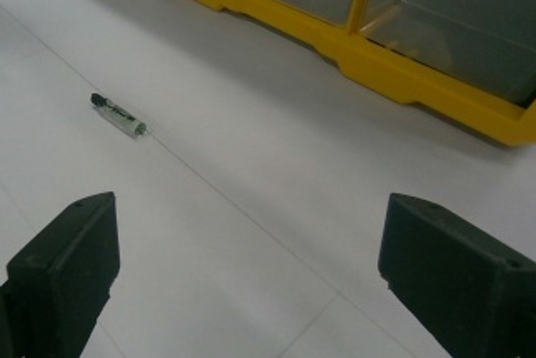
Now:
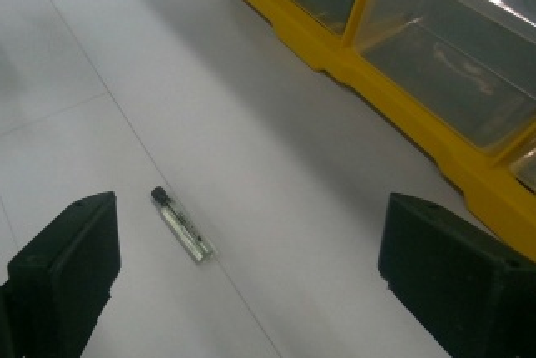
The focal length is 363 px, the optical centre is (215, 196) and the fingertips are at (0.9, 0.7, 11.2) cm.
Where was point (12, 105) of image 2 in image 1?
out of view
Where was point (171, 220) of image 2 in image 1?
[109, 112]
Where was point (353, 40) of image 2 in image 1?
out of view
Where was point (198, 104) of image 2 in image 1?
[125, 44]
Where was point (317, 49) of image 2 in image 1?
out of view
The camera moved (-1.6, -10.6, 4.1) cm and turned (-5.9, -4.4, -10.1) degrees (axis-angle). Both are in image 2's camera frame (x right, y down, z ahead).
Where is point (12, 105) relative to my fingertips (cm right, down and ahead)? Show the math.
Match in image 1: out of view, so can't triangulate
Estimated depth ≈ 25.7 cm
Right of the camera = (x − centre x) × depth ÷ focal length = (12 − 215) × 25.7 ÷ 363 = -14.4 cm
Down from the camera = (y − centre y) × depth ÷ focal length = (105 − 196) × 25.7 ÷ 363 = -6.4 cm
From the fingertips = (right, down, depth) − fingertips = (-14.4, -6.4, 25.7) − (0.9, 0.7, 11.2) = (-15.3, -7.1, 14.5) cm
Is that point where the fingertips would close? no
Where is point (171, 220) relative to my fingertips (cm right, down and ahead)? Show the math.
Match in image 1: (109, 112)
Lens distortion: small
Corrected for the turn = (109, 112) rotated by (5.9, 4.4, 10.1) degrees = (155, 58)
Parallax in y = 58 − 220 = -162 px
Pixels from centre = 58 − 196 = -138 px
Depth = (focal length × move down − pixels from centre × move ahead) ÷ parallax = (363 × (-10.6) − (-138) × 4.1) ÷ (-162) = (-3847.8 − (-565.8)) ÷ (-162) = -3282 ÷ (-162) = 20.3 cm
Right of the camera = (x − centre x) × depth ÷ focal length = (171 − 215) × 20.3 ÷ 363 = -2.5 cm
Down from the camera = (y − centre y) × depth ÷ focal length = (220 − 196) × 20.3 ÷ 363 = 1.3 cm
From the fingertips = (right, down, depth) − fingertips = (-2.5, 1.3, 20.3) − (0.9, 0.7, 11.2) = (-3.4, 0.6, 9.1) cm
Is that point where the fingertips would close? no
